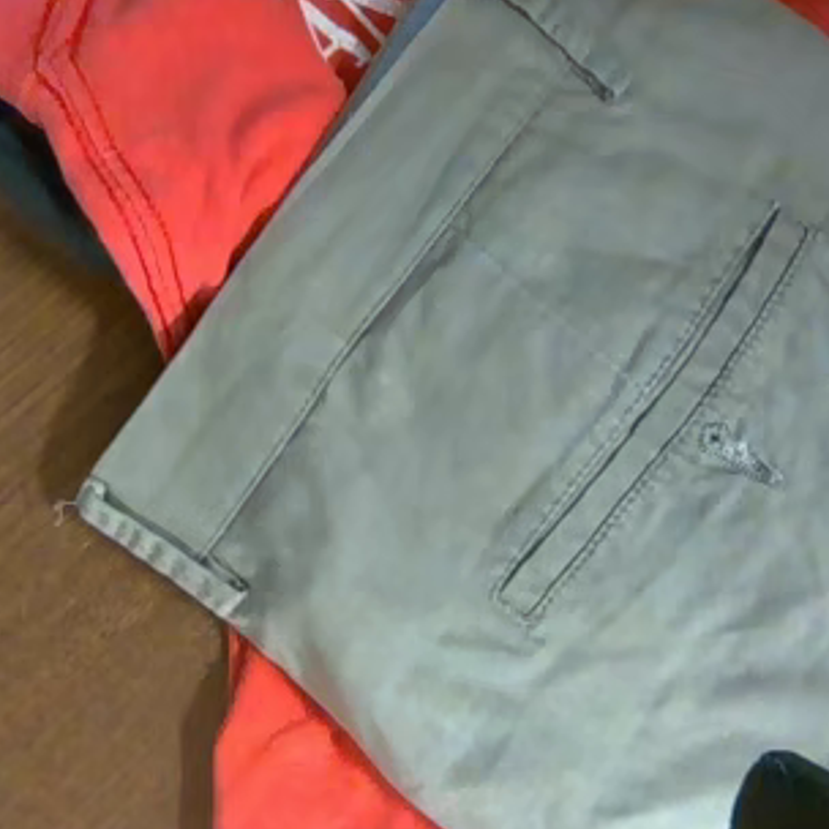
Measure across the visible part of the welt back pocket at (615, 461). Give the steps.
Real size ≈ 13.5 cm
Opposite edges: (502, 607), (800, 227)
Size in pixels = √((800 − 502)² + (607 − 227)²) = 483 px
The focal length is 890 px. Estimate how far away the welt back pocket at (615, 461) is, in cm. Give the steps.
Depth = focal length × real size / size in pixels = 890 × 13.5 / 483 = 24.9 cm
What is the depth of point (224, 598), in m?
0.233
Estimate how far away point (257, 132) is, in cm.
22.2
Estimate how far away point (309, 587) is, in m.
0.228
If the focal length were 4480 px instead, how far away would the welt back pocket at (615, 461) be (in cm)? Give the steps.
Depth = focal length × real size / size in pixels = 4480 × 13.5 / 483 = 125.2 cm
